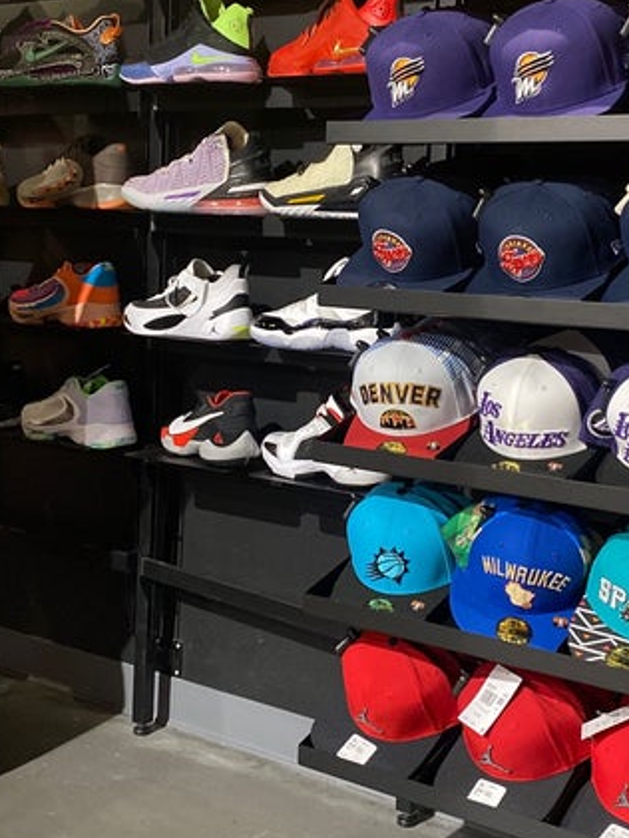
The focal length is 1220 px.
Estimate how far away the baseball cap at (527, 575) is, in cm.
211.5
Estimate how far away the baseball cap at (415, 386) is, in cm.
221.7
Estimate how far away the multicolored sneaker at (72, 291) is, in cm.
293.2
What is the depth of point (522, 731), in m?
2.213
